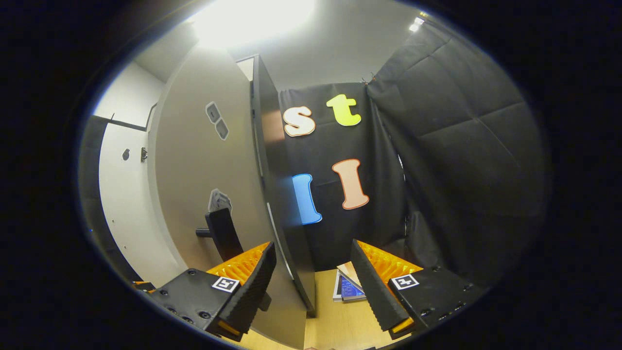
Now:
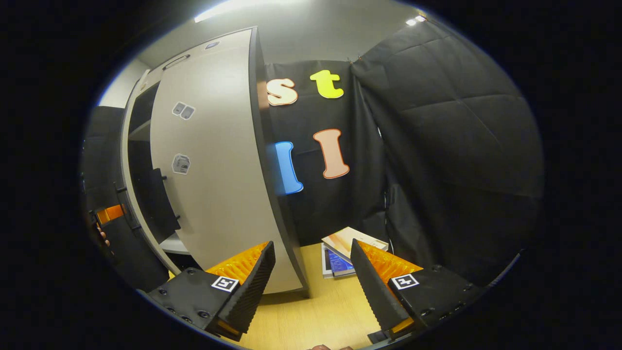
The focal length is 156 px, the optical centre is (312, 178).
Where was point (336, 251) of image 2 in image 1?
[348, 278]
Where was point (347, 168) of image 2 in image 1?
[367, 198]
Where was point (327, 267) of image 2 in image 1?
[338, 292]
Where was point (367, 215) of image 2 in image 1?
[387, 242]
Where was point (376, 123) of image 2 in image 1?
[396, 149]
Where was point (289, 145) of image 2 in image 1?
[308, 177]
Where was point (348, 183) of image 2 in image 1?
[368, 214]
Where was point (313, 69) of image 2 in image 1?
[329, 94]
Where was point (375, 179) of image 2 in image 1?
[395, 207]
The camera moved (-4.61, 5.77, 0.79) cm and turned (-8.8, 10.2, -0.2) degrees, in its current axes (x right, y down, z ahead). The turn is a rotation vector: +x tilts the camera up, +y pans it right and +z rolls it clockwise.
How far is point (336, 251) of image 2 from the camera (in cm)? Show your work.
Match in image 1: (348, 278)
Lens distortion: too large to triangulate
Estimated depth: about 61.1 cm
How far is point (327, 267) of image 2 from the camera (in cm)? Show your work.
Match in image 1: (338, 292)
Lens distortion: too large to triangulate
Estimated depth: about 56.8 cm
